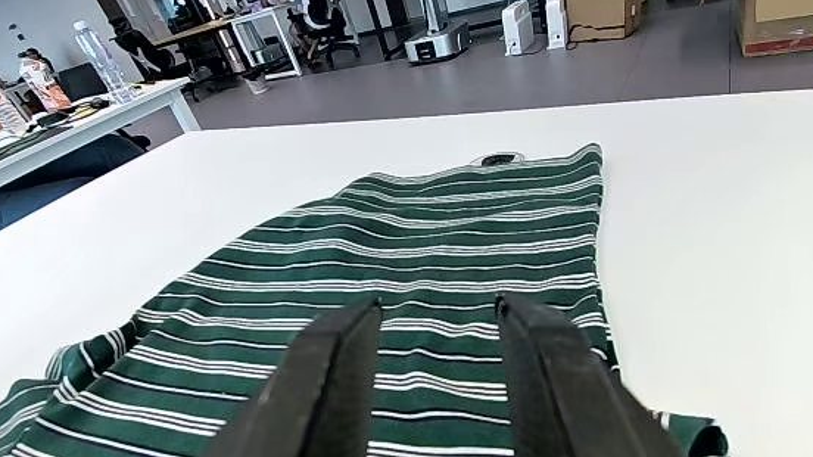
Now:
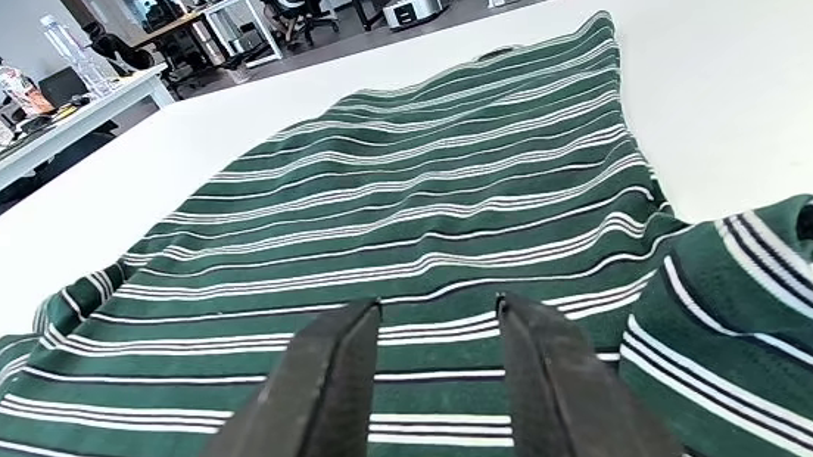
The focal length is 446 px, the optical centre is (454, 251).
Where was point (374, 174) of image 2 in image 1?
[377, 270]
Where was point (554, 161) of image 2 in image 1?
[535, 293]
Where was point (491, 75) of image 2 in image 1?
[491, 184]
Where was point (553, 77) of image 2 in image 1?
[543, 202]
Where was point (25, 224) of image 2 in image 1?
[37, 242]
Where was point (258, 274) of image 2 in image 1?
[261, 357]
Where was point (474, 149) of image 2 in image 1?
[468, 263]
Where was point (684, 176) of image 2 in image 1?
[639, 336]
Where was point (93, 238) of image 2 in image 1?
[105, 274]
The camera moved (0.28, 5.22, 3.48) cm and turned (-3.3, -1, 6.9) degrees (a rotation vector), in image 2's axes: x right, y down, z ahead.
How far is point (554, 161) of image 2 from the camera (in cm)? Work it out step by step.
Match in image 1: (535, 293)
Lens distortion: small
Without the rotation = (535, 293) rotated by (3.3, 1, -6.9) degrees = (546, 257)
Disparity in y = 257 − 161 = 96 px
Pixels from centre = 257 − 251 = 6 px
Depth = (focal length × move down − pixels from centre × move ahead) ÷ disparity = (446 × 5.22 − 6 × 3.48) ÷ 96 = (2328.12 − 20.88) ÷ 96 = 2307.24 ÷ 96 = 24.0 cm
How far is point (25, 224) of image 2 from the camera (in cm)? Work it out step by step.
Match in image 1: (37, 242)
Lens distortion: small
Without the rotation = (37, 242) rotated by (3.3, 1, -6.9) degrees = (52, 266)
Disparity in y = 266 − 224 = 42 px
Pixels from centre = 266 − 251 = 15 px
Depth = (focal length × move down − pixels from centre × move ahead) ÷ disparity = (446 × 5.22 − 15 × 3.48) ÷ 42 = (2328.12 − 52.2) ÷ 42 = 2275.92 ÷ 42 = 54.2 cm
